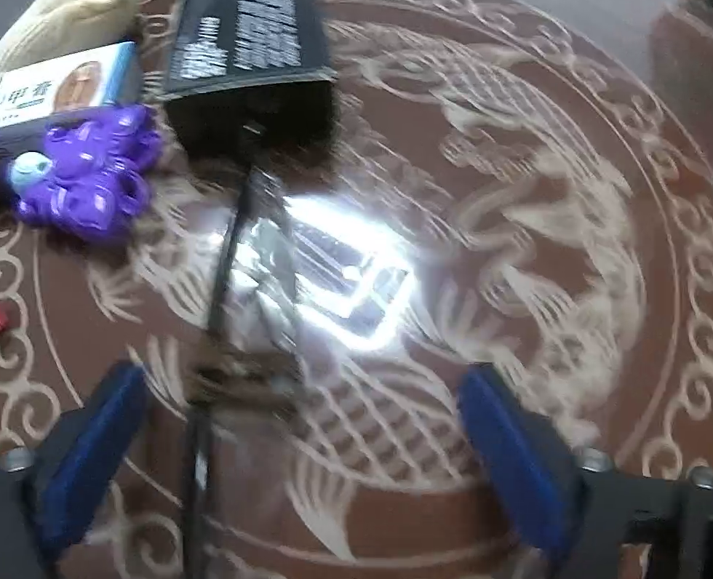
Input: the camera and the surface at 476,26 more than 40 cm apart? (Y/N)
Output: N
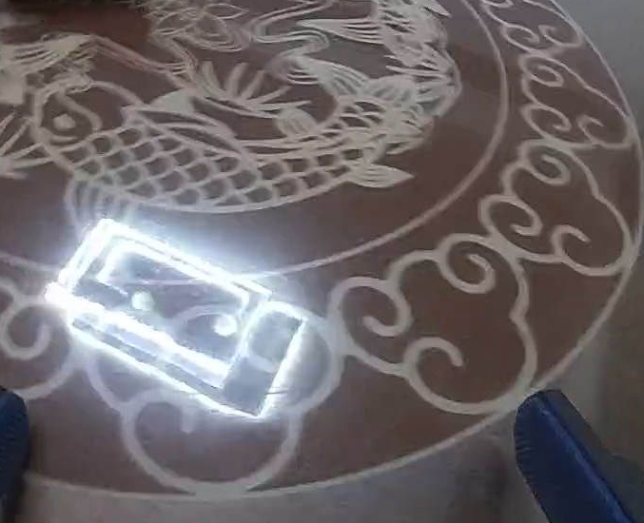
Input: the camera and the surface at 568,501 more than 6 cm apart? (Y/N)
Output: Y
